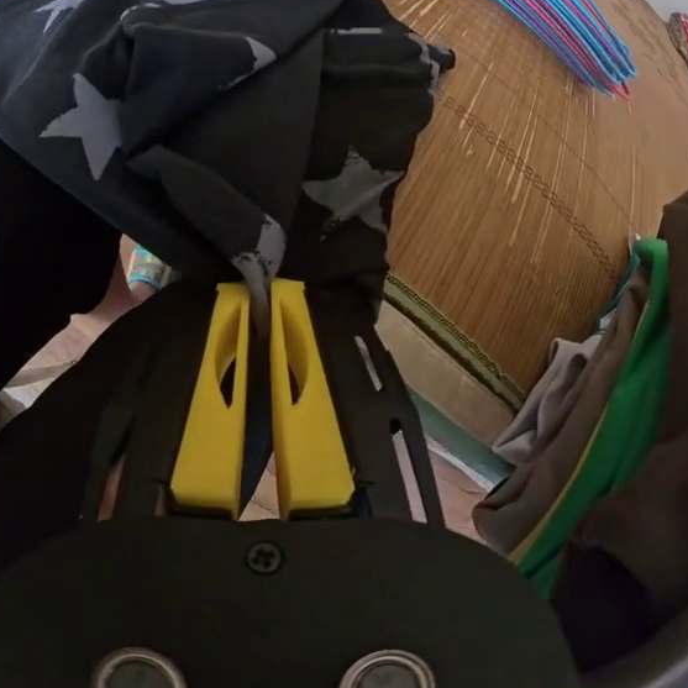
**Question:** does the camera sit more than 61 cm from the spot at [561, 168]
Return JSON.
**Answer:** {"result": false}

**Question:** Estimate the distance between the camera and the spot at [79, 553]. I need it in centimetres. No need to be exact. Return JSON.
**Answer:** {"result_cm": 4}

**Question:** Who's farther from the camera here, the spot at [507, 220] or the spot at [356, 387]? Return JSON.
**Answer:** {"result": "spot at [507, 220]"}

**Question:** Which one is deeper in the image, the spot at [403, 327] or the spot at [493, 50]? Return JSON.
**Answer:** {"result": "spot at [493, 50]"}

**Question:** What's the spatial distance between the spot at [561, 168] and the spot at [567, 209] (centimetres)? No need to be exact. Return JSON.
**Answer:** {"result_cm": 5}

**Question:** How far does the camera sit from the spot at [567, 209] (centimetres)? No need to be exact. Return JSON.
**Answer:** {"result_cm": 29}

